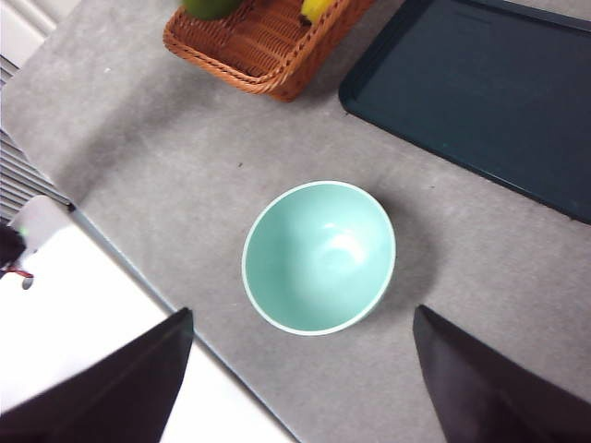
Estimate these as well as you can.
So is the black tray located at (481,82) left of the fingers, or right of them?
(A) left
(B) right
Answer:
(B) right
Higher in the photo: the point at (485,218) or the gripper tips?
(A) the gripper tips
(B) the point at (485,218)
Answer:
(B) the point at (485,218)
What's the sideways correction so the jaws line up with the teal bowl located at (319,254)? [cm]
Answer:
1.4 centimetres to the right
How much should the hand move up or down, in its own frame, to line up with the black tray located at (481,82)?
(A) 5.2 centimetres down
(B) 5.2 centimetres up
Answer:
(B) 5.2 centimetres up
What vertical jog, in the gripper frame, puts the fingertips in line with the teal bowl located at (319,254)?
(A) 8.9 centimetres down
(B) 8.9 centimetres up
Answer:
(A) 8.9 centimetres down
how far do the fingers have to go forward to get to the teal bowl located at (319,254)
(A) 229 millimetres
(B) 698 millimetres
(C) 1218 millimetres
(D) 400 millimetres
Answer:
(A) 229 millimetres
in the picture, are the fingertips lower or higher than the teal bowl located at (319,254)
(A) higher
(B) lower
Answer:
(B) lower
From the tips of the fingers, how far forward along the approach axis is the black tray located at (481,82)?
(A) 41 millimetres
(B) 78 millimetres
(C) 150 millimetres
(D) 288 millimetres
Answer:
(D) 288 millimetres
